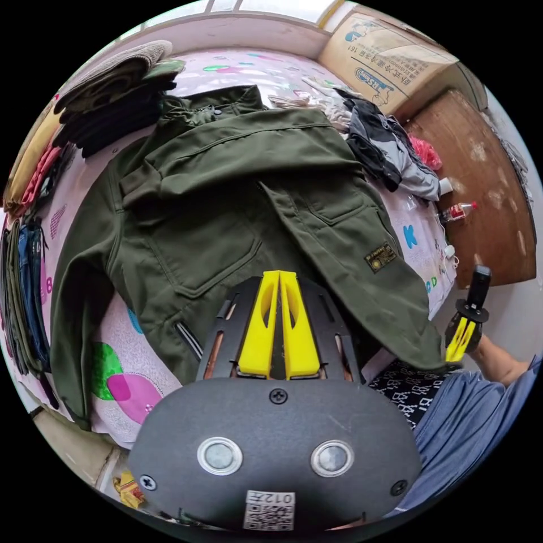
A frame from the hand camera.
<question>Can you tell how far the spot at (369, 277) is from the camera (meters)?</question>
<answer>Approximately 0.307 m.</answer>
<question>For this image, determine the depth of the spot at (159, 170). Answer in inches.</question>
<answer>Looks like 8.8 in.</answer>
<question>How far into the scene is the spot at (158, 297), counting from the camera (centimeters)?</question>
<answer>22.1 cm, roughly.</answer>
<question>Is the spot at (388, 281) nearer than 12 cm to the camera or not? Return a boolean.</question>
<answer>false</answer>
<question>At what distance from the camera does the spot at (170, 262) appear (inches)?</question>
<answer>About 9.5 in.</answer>
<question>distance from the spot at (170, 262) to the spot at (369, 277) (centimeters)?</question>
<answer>38.8 cm</answer>
